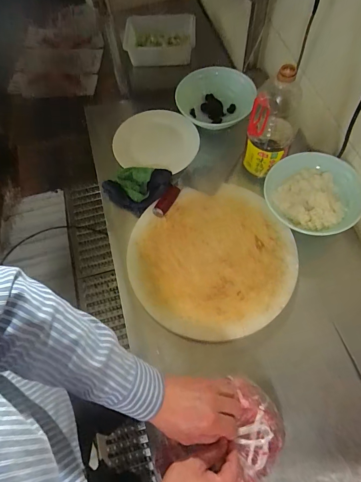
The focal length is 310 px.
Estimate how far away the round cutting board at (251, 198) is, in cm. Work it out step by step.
Endpoints: (125, 260), (299, 261)
True span ≈ 40.4 cm
Span in the image = √((299 - 125)² + (261 - 260)²) = 174 px
Depth = focal length · true span / span in the image = 310 · 40.4 / 174 = 72.0 cm
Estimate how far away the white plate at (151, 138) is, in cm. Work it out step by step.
Endpoints: (112, 142), (200, 142)
True span ≈ 25.8 cm
Span in the image = 200 - 112 = 88 px
Depth = focal length · true span / span in the image = 310 · 25.8 / 88 = 90.9 cm
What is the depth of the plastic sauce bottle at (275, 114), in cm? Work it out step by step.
Endpoints: (283, 64), (264, 177)
True span ≈ 27.1 cm
Span in the image = √((283 - 264)² + (177 - 64)²) = 115 px
Depth = focal length · true span / span in the image = 310 · 27.1 / 115 = 73.1 cm
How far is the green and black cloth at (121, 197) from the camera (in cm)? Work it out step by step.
Endpoints: (103, 191), (172, 175)
True span ≈ 18.7 cm
Span in the image = √((172 - 103)² + (191 - 175)²) = 71 px
Depth = focal length · true span / span in the image = 310 · 18.7 / 71 = 81.6 cm
